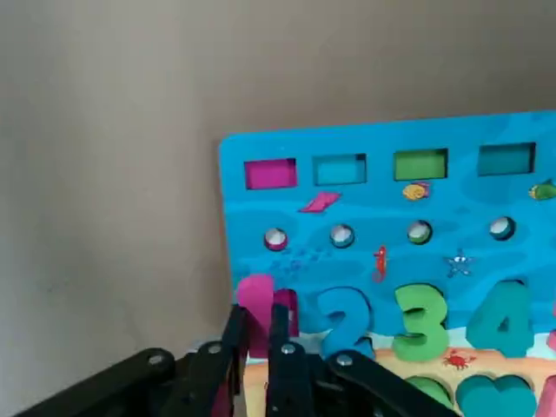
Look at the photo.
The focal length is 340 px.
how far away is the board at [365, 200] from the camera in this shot 17.1cm or so.
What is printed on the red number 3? The number 3 is green, not red, and no printing is visible on it.
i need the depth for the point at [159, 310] It's roughly 19.5cm from the lens.
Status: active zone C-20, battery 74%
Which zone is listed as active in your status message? Zone C-20
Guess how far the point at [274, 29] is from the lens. Roughly 16.0cm from the viewpoint.
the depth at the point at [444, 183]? 16.8cm.
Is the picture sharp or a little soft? The picture is a little soft, with fine details slightly blurred.
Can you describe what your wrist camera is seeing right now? I see a colourful children's puzzle board with number pieces, rectangular and round cut-outs, and small sea-creature pictures. My black gripper reaches in from the bottom of the view, with its fingers near a pink piece. The rest of the view is a plain greyish-beige surface.
